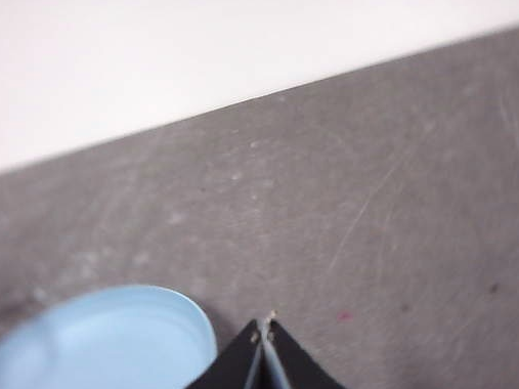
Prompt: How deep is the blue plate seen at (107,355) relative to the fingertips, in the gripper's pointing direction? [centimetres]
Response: ~16.3 centimetres

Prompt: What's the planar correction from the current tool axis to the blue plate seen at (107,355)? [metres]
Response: 0.110 metres left, 0.122 metres down

